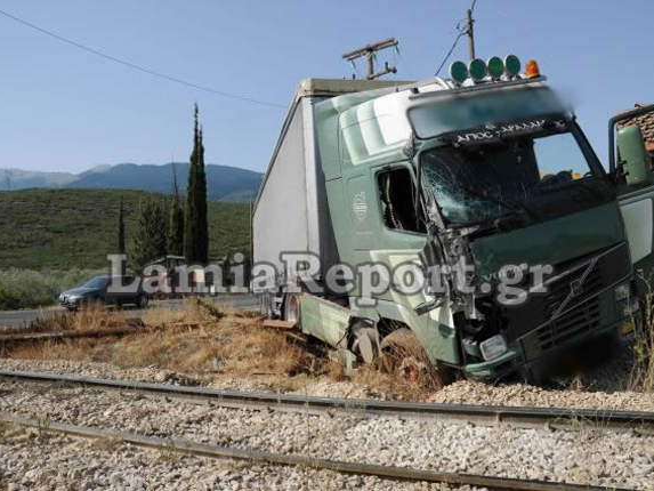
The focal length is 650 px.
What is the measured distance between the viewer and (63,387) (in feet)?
30.8

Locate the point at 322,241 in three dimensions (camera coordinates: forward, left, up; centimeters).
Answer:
(929, 6, 6)

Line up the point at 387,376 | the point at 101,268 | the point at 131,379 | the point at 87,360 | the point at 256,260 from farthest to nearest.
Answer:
the point at 101,268, the point at 256,260, the point at 87,360, the point at 131,379, the point at 387,376

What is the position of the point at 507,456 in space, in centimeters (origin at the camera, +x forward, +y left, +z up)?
(515, -142, -166)

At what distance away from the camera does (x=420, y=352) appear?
7259 mm

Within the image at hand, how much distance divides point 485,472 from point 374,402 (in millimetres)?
1995

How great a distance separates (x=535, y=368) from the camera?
663 centimetres

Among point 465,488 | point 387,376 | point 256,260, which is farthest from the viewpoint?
point 256,260

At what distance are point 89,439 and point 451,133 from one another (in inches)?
192

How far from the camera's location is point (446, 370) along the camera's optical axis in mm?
7208

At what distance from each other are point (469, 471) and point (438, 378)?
2299mm

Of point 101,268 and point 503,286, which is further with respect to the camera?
point 101,268

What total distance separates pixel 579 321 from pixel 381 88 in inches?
180

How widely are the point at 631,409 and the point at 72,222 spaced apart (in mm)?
77481

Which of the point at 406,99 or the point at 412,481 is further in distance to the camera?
the point at 406,99

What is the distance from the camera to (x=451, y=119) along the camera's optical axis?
7.07 meters

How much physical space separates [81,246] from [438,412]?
2600 inches

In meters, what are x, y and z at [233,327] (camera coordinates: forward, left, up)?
(14.41, 2.06, -1.80)

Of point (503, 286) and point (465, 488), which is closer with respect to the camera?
point (465, 488)

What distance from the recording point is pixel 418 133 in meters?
7.03

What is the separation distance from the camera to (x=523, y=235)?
6.55 meters

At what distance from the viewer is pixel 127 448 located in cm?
621

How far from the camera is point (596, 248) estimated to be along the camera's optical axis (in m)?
6.76
